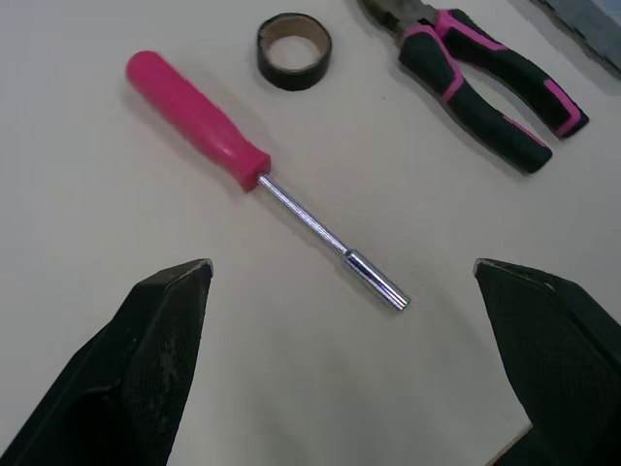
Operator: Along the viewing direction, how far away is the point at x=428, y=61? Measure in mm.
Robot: 193
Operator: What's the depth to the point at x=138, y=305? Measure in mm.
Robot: 69
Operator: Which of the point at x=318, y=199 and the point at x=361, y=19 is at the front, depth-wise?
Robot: point at x=318, y=199
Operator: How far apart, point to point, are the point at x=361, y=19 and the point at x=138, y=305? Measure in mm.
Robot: 219
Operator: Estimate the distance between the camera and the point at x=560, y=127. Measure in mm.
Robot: 195
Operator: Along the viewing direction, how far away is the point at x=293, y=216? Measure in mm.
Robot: 182
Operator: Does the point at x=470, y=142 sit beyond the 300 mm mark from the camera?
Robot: no
